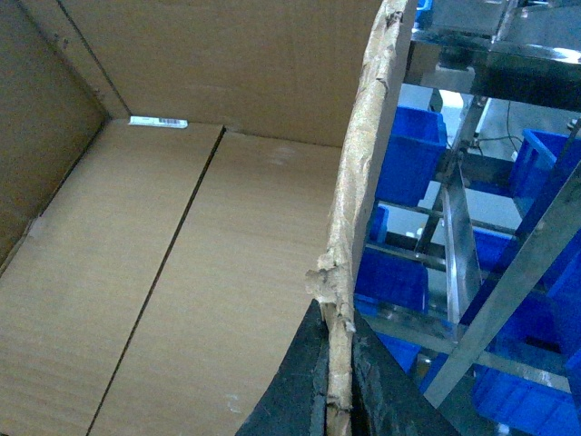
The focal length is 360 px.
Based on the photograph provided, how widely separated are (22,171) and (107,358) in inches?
7.26

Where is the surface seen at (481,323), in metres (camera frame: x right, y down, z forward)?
(0.250, 0.134, 0.491)

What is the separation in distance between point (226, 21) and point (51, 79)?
0.606ft

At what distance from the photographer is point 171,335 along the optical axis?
0.890 feet

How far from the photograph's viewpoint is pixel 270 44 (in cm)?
26.4

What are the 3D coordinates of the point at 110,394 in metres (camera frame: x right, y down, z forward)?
(-0.132, 0.119, 0.255)

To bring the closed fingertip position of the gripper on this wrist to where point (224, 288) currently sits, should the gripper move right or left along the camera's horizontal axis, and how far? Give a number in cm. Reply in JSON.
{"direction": "left", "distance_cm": 6.6}

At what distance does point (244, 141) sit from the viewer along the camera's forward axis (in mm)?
358

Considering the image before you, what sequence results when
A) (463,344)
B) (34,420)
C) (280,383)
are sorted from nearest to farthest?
(280,383), (34,420), (463,344)

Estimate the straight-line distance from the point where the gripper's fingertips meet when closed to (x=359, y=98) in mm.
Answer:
60

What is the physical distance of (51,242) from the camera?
32.2 cm

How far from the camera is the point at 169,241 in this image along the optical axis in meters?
0.310

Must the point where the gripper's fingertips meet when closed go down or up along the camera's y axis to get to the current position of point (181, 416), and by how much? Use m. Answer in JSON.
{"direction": "down", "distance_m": 0.106}

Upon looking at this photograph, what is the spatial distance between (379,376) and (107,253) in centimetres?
29.9

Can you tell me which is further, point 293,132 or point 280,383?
point 293,132

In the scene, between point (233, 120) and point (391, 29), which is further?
point (233, 120)

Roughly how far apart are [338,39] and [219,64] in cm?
10.2

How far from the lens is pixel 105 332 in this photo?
0.276 m

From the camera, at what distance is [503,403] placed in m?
0.810

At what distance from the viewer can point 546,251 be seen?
1.250 feet

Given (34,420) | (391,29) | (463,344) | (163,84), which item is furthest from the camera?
(463,344)

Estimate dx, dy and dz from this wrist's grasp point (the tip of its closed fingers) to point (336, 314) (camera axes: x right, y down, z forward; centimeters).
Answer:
(-0.1, -0.4, -2.4)

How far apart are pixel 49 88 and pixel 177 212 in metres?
0.162

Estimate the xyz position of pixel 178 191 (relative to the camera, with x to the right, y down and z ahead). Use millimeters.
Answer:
(-109, -32, 335)

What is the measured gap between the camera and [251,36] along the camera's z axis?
10.37 inches

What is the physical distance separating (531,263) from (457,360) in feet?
0.613
